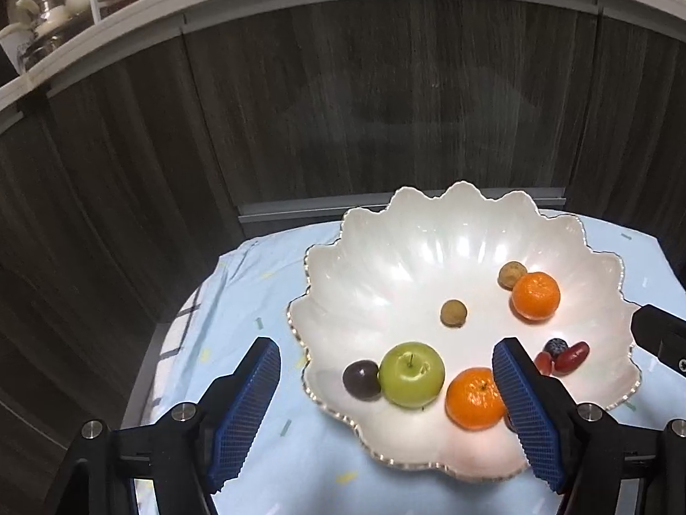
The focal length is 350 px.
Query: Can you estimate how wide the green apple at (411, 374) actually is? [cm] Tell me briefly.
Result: The green apple at (411, 374) measures 4.7 cm across.
